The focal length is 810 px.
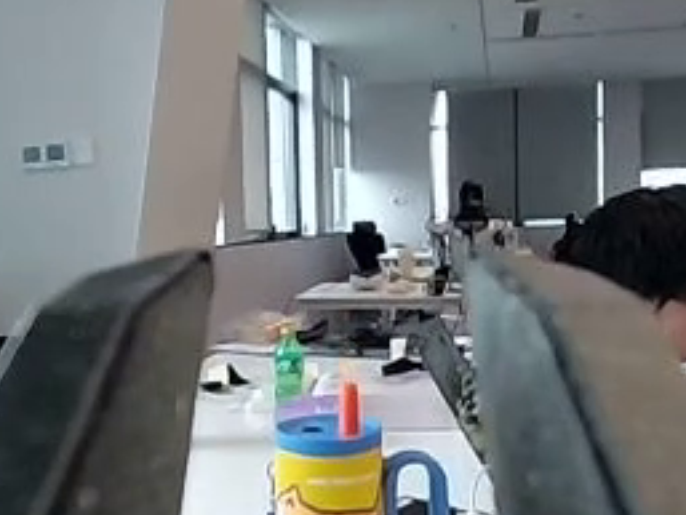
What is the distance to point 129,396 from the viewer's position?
6.9 cm

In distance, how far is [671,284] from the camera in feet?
3.549

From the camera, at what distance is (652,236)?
3.581ft

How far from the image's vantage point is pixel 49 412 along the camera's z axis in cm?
6.3

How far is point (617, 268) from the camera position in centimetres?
110.8

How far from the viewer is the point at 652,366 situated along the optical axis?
0.073 m

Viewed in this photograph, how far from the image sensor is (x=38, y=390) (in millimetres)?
65

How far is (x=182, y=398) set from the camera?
0.276ft

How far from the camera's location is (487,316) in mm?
89
